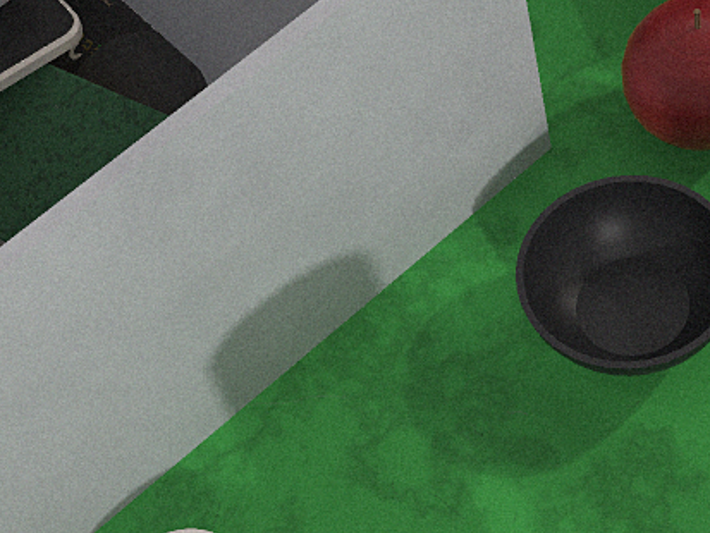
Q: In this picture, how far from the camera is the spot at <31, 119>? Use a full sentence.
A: The z-distance from the camera to the spot at <31, 119> is 77.6cm.
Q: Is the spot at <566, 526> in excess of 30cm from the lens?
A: yes
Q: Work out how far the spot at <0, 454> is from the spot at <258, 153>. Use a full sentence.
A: In the real scene, the spot at <0, 454> and the spot at <258, 153> are separated by 14.2cm, point to point.
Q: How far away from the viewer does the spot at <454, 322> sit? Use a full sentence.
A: The image puts the spot at <454, 322> at a depth of 79.3cm.
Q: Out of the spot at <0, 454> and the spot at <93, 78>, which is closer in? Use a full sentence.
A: In this photo, of the spot at <0, 454> and the spot at <93, 78>, the one closer to the camera is the spot at <0, 454>.
